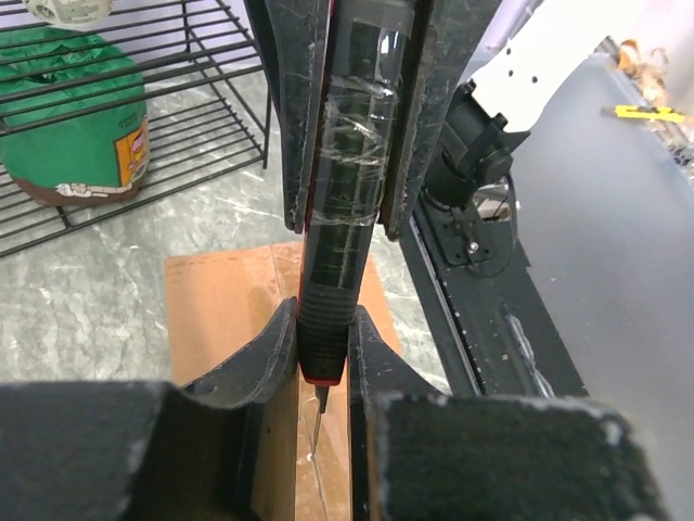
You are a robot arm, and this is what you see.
Depth-wise, which is further back, the spot at (x=216, y=399) or the spot at (x=226, y=152)?
1) the spot at (x=226, y=152) 2) the spot at (x=216, y=399)
1
Tell me the distance between the spot at (x=216, y=399) and the spot at (x=324, y=62).
1) 0.070 m 2) 0.045 m
1
Who is nearer to the camera, the spot at (x=324, y=62) or the spot at (x=628, y=132)?
1) the spot at (x=628, y=132) 2) the spot at (x=324, y=62)
2
which of the spot at (x=644, y=32) and the spot at (x=670, y=371) does the camera see from farther away
1) the spot at (x=644, y=32) 2) the spot at (x=670, y=371)
1
From this vantage point, how far off is the spot at (x=656, y=307)?
1) 0.177 m 2) 0.535 m 3) 0.256 m 4) 0.370 m
2
how far the spot at (x=670, y=371) from the spot at (x=226, y=152)
1) 0.155 m 2) 0.581 m 3) 0.374 m 4) 0.240 m
2
